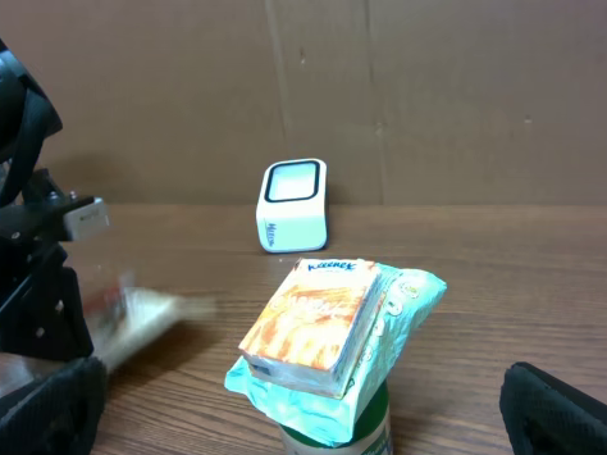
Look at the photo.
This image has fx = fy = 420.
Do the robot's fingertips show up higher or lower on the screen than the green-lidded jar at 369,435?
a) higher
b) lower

a)

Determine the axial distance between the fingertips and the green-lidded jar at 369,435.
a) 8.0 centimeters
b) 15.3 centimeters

a)

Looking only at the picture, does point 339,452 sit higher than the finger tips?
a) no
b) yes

a)

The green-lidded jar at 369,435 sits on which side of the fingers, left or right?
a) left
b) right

b)

